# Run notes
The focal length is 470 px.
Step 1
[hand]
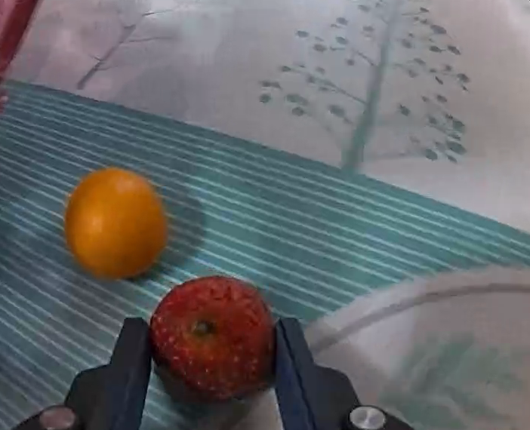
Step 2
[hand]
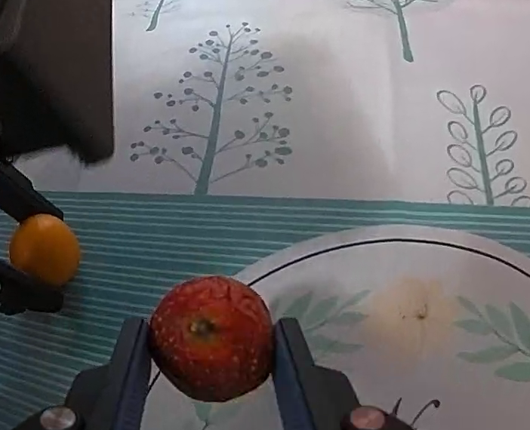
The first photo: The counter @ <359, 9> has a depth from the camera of 20.7 centimetres.
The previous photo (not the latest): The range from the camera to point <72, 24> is 22.8 centimetres.
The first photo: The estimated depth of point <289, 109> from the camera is 17.7 centimetres.
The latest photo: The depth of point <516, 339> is 14.8 centimetres.
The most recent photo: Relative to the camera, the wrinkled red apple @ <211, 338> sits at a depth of 10.5 centimetres.
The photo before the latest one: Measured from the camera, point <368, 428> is 7.7 centimetres away.
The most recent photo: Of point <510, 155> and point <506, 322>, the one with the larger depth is point <510, 155>.
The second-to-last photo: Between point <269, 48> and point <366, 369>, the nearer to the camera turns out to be point <366, 369>.
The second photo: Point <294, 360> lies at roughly 10.2 centimetres from the camera.
